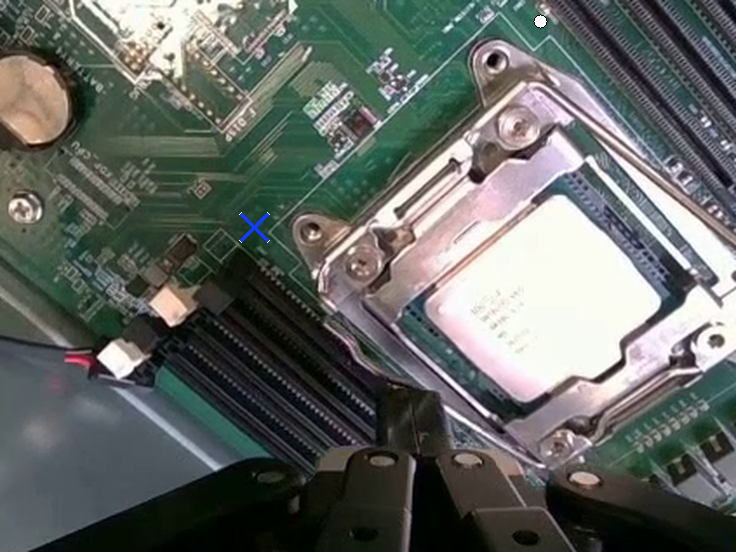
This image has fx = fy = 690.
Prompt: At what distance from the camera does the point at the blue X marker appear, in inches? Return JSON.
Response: {"estimate_in": 6.4}

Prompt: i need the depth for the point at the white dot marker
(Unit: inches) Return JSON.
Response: {"estimate_in": 5.4}

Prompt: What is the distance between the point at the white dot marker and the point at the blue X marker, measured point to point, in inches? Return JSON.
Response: {"estimate_in": 3.1}

